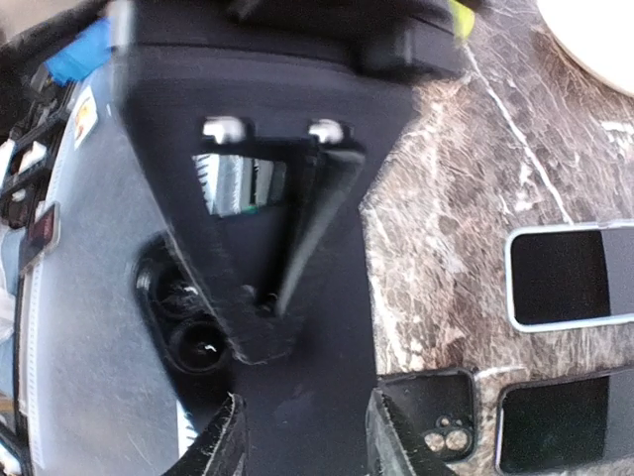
Is the separation between the point at (121, 431) and the camera under 30 inches? (Y/N) Y.
does the point at (68, 284) sit further than 30 inches away from the lens
(Y/N) N.
The point at (415, 421) or the point at (112, 279): which one is farther away from the camera? Use a full sentence. In this photo, of the point at (415, 421) and the point at (112, 279), the more distant one is the point at (112, 279).
Who's closer to the camera, the point at (545, 106) or the point at (126, 182)? Use a full sentence. Comparing the point at (545, 106) and the point at (126, 182), the smaller distance from the camera belongs to the point at (545, 106).
Find the distance between the point at (415, 421) and the point at (545, 106). Use a full sentence. The point at (545, 106) lies at a distance from the point at (415, 421) of about 11.5 inches.
Along the viewing direction, how far away is the point at (80, 440)? Use a full sentence. The point at (80, 440) is at a depth of 12.9 inches.
How far apart are the point at (80, 440) and the point at (68, 284) in real space, point to point? Use a full sentence. The straight-line distance between the point at (80, 440) and the point at (68, 284) is 8.7 inches.
